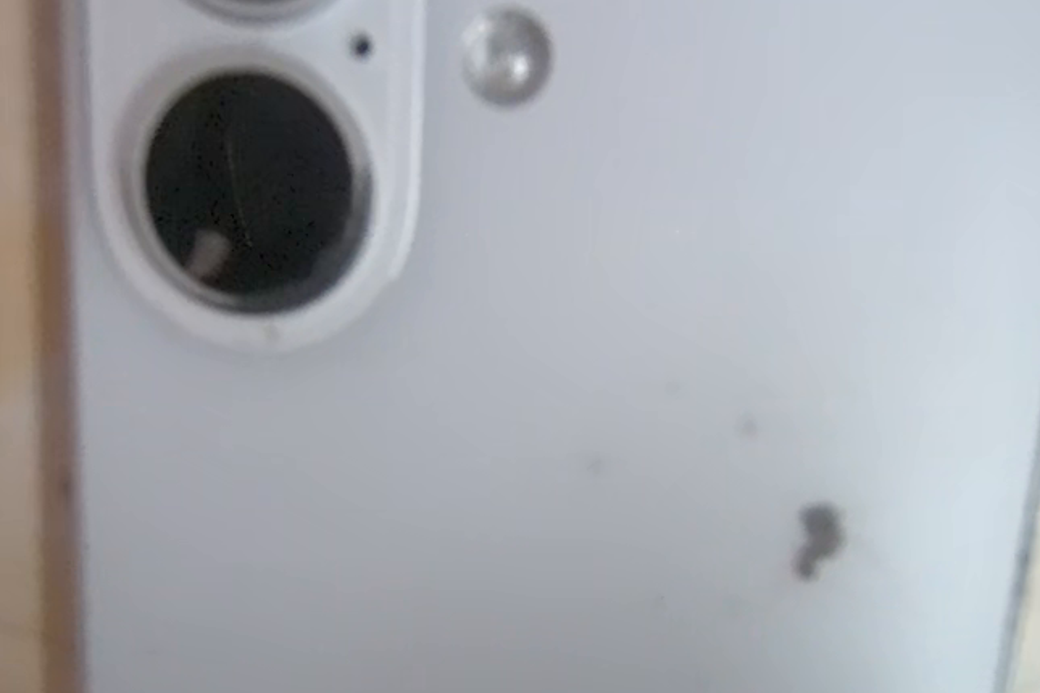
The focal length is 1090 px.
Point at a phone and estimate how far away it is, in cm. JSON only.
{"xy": [592, 12], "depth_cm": 7.4}
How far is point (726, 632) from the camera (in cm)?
8.4
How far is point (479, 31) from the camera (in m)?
0.07
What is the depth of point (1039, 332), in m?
0.08
